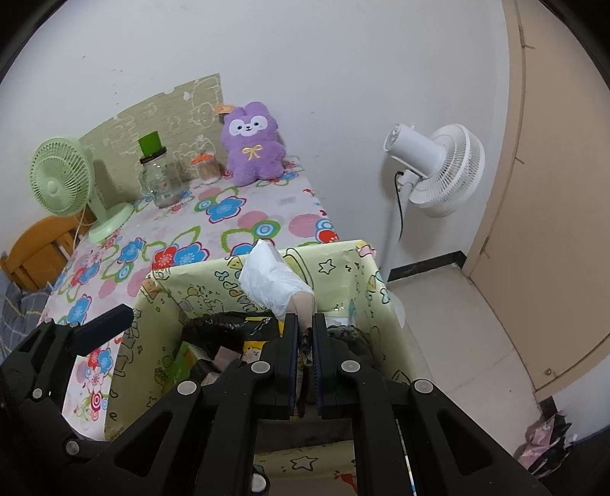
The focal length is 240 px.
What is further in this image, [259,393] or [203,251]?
[203,251]

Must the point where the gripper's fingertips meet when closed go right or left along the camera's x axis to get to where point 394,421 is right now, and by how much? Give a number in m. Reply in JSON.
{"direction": "right", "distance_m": 0.024}

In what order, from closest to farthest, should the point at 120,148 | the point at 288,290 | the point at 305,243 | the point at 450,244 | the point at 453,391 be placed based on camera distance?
1. the point at 288,290
2. the point at 305,243
3. the point at 120,148
4. the point at 453,391
5. the point at 450,244

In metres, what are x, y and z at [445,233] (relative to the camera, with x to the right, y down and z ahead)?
(0.686, -0.135, 0.976)

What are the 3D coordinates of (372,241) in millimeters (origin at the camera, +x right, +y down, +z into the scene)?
(276, -82, 909)

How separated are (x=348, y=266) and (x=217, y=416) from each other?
0.516ft

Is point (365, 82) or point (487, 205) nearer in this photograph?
point (365, 82)

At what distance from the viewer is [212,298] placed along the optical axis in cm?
19.9

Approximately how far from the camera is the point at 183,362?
0.15 m

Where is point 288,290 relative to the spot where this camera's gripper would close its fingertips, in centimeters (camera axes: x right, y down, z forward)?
(-0.9, -2.1, 0.0)

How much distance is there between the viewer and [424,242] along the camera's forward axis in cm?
98.8

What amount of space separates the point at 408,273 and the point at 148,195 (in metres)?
1.19

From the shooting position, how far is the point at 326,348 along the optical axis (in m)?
0.09

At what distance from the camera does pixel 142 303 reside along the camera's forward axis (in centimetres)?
16.0

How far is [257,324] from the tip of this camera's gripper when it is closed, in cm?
5.6

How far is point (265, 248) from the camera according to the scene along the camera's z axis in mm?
158

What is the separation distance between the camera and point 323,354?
3.37 inches

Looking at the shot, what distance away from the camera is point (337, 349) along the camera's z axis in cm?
9.1

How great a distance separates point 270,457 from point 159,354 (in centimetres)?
13.0

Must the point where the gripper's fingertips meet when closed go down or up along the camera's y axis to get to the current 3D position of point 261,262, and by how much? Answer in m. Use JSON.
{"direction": "up", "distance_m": 0.036}

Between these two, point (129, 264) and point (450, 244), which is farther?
point (450, 244)

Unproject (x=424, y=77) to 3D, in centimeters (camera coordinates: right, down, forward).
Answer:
(37.3, -56.9, 48.3)

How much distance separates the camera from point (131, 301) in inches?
11.36

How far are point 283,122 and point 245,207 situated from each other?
303 millimetres

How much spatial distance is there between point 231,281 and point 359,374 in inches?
5.55

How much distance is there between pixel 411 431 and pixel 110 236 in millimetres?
675

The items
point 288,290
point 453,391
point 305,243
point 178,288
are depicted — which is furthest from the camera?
point 453,391
